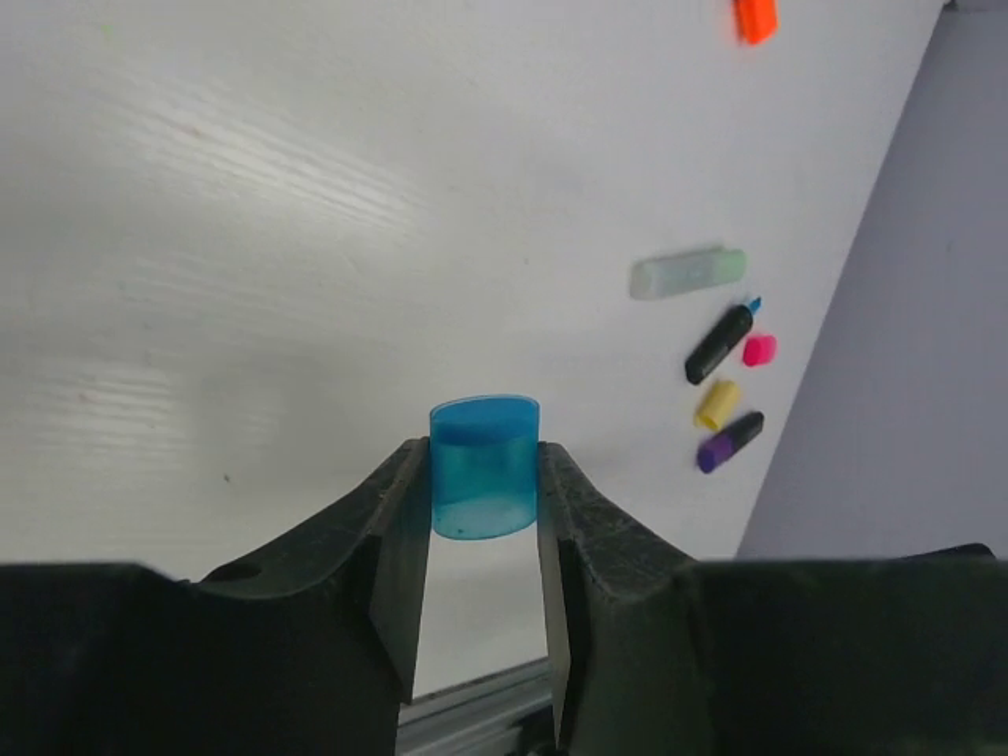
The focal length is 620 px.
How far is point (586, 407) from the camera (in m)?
0.387
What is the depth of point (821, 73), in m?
0.475
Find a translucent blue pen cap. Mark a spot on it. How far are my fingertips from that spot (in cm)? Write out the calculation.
Where the fingertips would meet: pixel (484, 454), depth ≈ 14.9 cm
Translucent blue pen cap: pixel (484, 437), depth ≈ 13.8 cm
Forward = object depth − fingertip depth = 13.8 − 14.9 = -1.1 cm
Right of the fingertips ≈ 0.0 cm
Down from the fingertips ≈ -0.5 cm
Straight-line distance = √(forward² + right² + down²) = √((-1.1)² + 0.0² + (-0.5)²) = 1.2 cm
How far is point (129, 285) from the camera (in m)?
0.188
